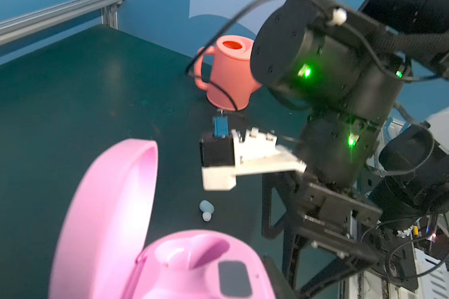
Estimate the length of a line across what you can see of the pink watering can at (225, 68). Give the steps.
Physical size ≈ 13.7 cm
Opposite edges: (220, 37), (232, 110)
Apparent size = √((232 - 220)² + (110 - 37)²) = 74 px
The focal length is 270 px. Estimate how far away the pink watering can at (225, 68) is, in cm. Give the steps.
Depth = focal length · physical size / apparent size = 270 · 13.7 / 74 = 50.0 cm
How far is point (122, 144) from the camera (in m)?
0.098
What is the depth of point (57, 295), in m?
0.067
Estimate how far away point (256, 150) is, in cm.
23.2
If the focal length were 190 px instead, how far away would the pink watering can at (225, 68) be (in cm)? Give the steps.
Depth = focal length · physical size / apparent size = 190 · 13.7 / 74 = 35.2 cm
